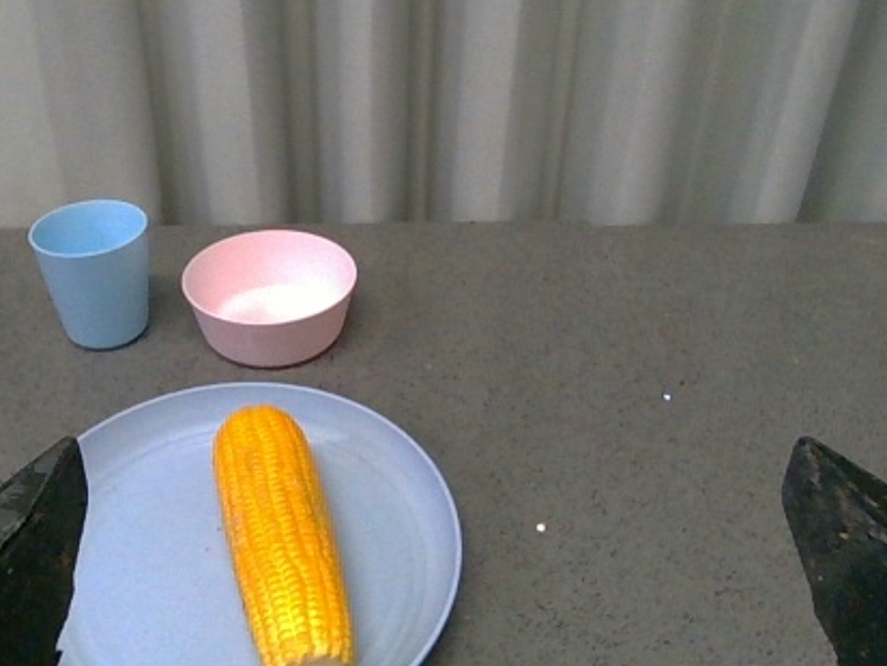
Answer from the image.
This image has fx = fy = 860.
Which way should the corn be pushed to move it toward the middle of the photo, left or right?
Right.
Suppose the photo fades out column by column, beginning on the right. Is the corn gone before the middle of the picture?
No.
